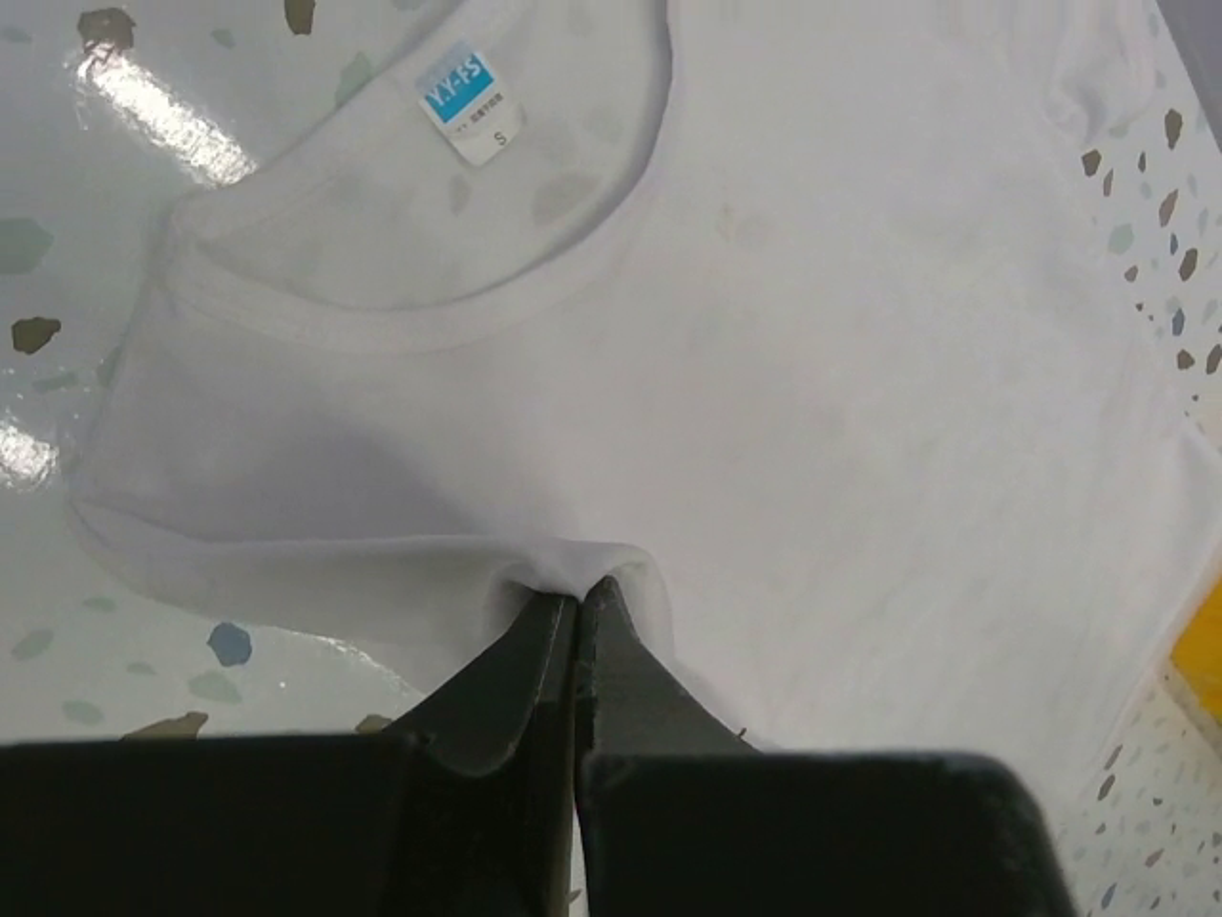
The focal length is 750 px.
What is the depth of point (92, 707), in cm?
22.7
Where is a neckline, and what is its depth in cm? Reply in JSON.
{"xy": [197, 281], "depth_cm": 21.6}
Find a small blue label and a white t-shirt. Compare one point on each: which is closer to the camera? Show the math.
Small blue label: pixel (451, 90), depth ≈ 23.4 cm
White t-shirt: pixel (770, 339), depth ≈ 30.7 cm
Compare the depths: 23.4 < 30.7
Answer: small blue label
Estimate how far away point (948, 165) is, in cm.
32.8
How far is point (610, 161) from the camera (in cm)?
26.2
